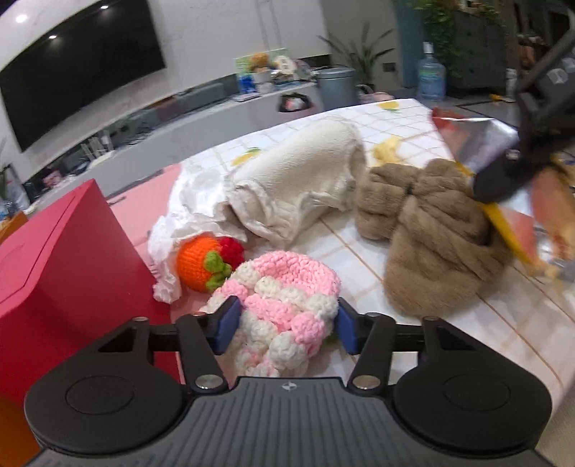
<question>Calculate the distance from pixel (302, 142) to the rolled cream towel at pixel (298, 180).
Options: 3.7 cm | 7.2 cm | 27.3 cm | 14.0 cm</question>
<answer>3.7 cm</answer>
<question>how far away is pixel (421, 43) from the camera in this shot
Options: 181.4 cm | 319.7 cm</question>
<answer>181.4 cm</answer>
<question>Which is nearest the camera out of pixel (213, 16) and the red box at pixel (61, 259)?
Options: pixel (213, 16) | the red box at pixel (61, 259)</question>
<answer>the red box at pixel (61, 259)</answer>
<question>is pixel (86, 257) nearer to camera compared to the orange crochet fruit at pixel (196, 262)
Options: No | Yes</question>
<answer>Yes</answer>
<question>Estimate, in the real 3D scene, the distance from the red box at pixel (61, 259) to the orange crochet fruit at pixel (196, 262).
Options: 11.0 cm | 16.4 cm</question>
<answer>11.0 cm</answer>
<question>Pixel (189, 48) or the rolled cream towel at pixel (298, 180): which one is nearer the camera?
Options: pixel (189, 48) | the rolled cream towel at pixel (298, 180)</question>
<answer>the rolled cream towel at pixel (298, 180)</answer>
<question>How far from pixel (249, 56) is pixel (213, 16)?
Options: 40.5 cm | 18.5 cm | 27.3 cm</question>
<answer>40.5 cm</answer>
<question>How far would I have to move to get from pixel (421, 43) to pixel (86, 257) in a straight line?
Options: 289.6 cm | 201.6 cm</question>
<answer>289.6 cm</answer>
